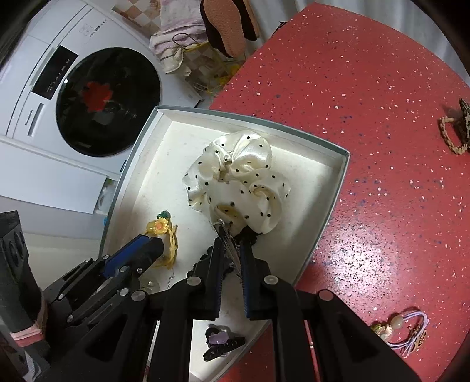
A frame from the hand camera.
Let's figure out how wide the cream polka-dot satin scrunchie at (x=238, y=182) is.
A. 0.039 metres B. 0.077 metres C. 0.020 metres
B. 0.077 metres
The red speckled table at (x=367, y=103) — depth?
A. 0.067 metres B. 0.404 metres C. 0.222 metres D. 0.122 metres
D. 0.122 metres
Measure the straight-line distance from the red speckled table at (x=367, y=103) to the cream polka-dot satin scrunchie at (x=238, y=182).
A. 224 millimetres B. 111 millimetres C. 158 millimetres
C. 158 millimetres
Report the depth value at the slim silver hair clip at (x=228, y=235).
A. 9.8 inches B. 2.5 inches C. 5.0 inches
C. 5.0 inches
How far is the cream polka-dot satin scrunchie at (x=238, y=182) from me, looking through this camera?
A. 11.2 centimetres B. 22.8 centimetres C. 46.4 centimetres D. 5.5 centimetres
A. 11.2 centimetres
